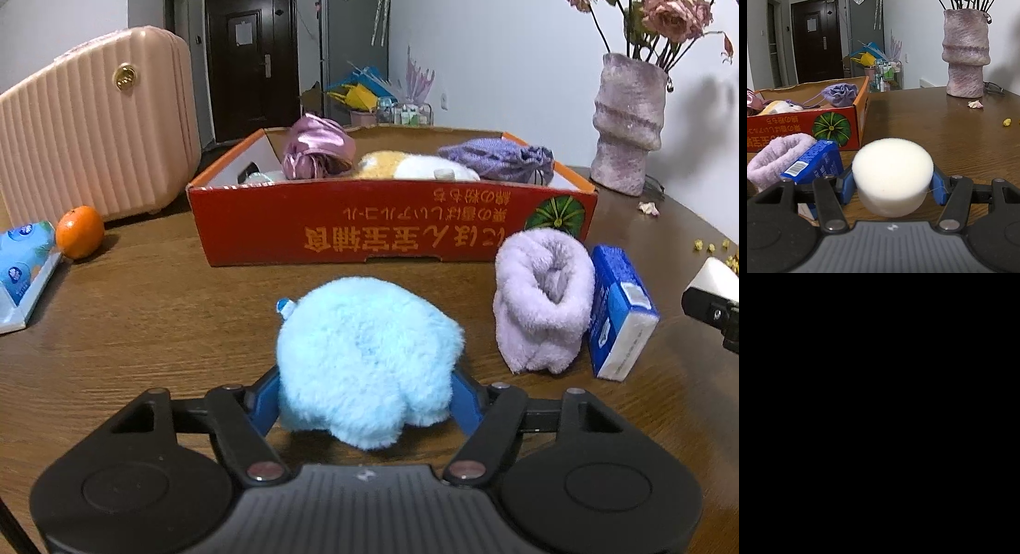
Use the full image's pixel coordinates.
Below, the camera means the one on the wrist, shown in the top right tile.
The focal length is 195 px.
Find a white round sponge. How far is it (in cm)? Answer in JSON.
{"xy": [892, 175], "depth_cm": 11.1}
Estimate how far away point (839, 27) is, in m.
4.115
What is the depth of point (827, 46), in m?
4.229
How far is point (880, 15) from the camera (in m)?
2.645
